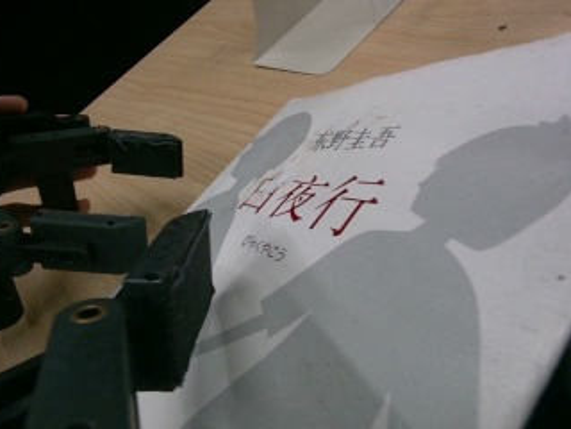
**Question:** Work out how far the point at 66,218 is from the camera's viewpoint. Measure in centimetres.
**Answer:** I'd estimate 13.7 cm.

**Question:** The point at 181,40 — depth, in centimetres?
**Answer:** The point at 181,40 sits about 46.0 cm away.

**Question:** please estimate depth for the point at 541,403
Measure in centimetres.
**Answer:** It's about 6.2 cm away.

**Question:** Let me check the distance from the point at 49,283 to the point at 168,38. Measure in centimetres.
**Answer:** The distance is about 35.1 cm.

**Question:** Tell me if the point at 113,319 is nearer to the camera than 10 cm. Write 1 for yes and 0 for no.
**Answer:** 1

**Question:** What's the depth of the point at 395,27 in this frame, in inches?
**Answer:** The point at 395,27 sits about 10.6 in away.

